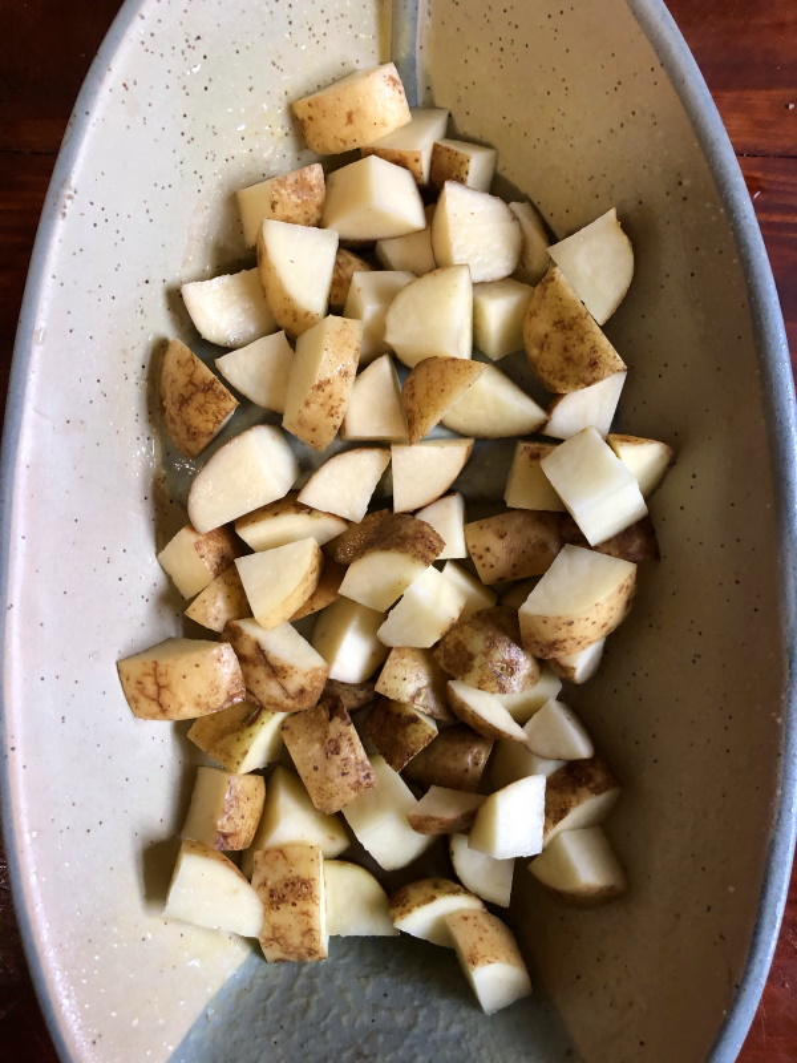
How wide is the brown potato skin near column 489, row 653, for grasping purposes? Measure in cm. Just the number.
2.4
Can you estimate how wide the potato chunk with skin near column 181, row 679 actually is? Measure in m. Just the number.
0.022
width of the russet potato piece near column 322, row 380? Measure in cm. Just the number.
1.7
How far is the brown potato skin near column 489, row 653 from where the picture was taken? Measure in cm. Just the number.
36.8
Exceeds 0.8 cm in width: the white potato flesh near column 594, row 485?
Yes
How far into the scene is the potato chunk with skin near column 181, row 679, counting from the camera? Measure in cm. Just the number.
35.9
